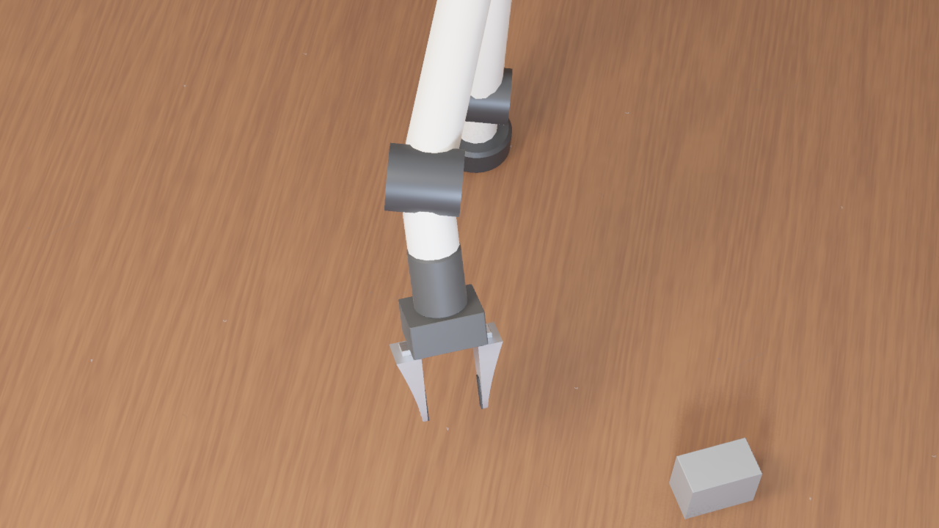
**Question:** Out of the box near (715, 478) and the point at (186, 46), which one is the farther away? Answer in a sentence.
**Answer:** The point at (186, 46) is farther.

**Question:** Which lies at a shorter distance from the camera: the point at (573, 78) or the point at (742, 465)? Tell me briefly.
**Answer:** The point at (742, 465), I think.

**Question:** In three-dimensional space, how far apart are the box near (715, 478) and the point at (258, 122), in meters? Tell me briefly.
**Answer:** ~0.66 metres

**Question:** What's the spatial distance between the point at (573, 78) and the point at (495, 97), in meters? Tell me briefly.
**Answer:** About 0.19 metres, straight-line.

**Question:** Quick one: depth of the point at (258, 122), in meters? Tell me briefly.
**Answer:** Depth: 2.42 metres.

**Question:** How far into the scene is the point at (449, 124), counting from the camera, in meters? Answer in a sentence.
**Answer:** It's about 1.94 metres away.

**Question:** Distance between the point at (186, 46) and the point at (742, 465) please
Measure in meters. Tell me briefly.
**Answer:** Roughly 0.81 metres.

